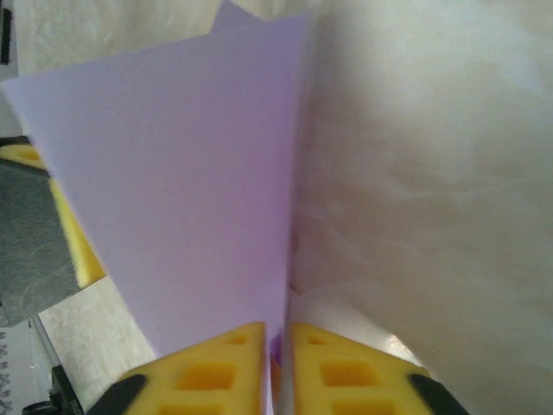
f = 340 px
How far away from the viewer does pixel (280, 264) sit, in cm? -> 12.6 cm
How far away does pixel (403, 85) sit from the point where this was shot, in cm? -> 8.8 cm
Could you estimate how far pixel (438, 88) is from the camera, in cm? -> 8.2 cm
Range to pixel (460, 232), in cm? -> 8.2 cm
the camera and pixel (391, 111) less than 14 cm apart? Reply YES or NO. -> YES
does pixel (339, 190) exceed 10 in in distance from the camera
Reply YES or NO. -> NO
